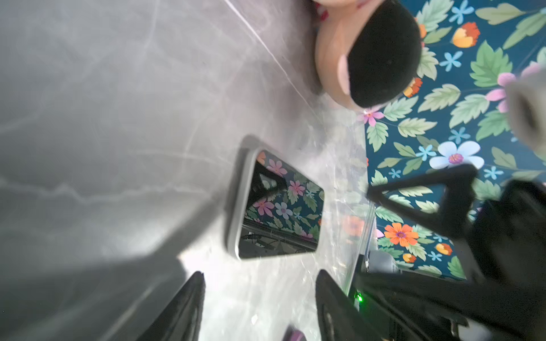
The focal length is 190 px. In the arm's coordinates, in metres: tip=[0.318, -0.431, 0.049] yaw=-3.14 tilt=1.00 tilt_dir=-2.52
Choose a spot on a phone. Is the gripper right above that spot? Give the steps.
Phone: pixel (277, 214)
Where the gripper would land: (216, 264)
Gap right in the image ≈ 0.049 m
Gap up in the image ≈ 0.023 m
Image right, in the arm's axes = (cos(yaw), sin(yaw)) = (cos(-3.14), sin(-3.14)) = (-1.000, -0.002)
Image up, in the arm's axes = (-sin(yaw), cos(yaw)) = (0.002, -1.000)
Move = gap right × image right + gap up × image up = 0.049 × (-1.000, -0.002) + 0.023 × (0.002, -1.000) = (-0.049, -0.023) m
New position = tip + move = (0.318, -0.431) + (-0.049, -0.023) = (0.269, -0.454) m
Distance to move = √((-0.049)² + (-0.023)²) = 0.054 m
Lined up (within 0.02 m)? 0.054 ≥ 0.02, so no
